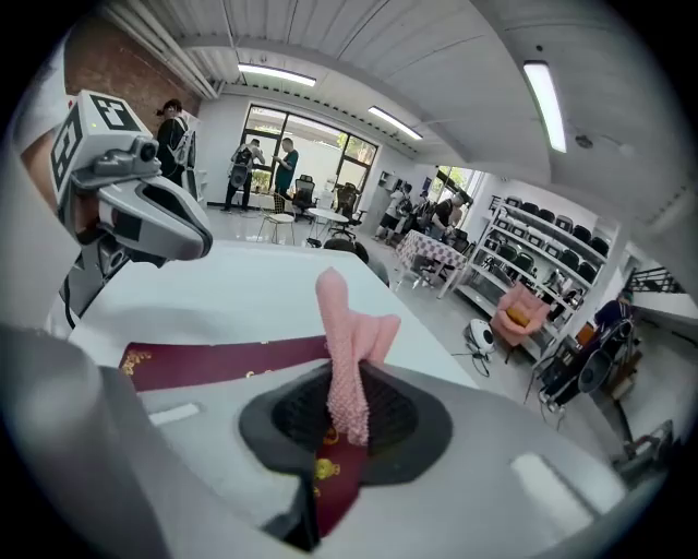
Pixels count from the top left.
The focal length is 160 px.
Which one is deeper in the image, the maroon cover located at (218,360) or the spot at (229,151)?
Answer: The spot at (229,151).
